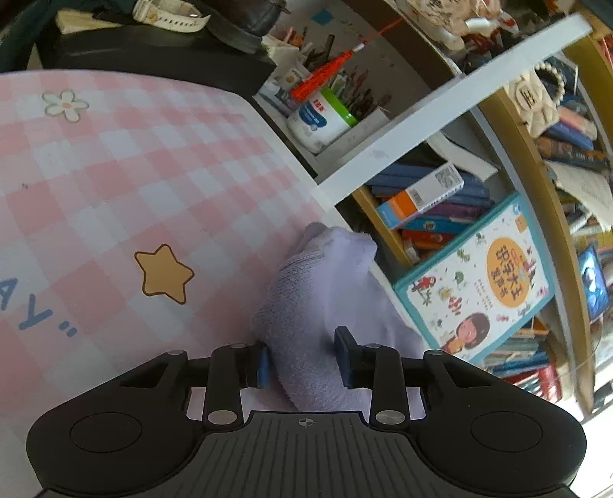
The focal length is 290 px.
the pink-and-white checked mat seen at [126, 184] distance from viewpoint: 139mm.
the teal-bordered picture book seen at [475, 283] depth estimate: 424mm.
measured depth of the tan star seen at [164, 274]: 135mm.
